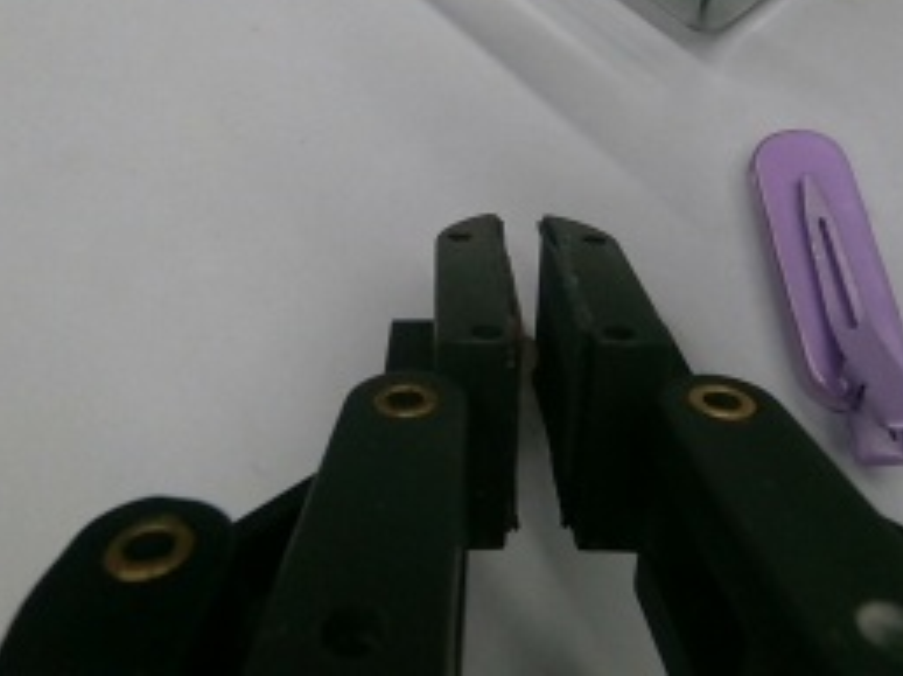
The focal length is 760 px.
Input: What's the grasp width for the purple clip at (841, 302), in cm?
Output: 1.5 cm
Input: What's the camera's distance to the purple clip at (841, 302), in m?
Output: 0.106 m
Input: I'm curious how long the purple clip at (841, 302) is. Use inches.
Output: 2.0 in
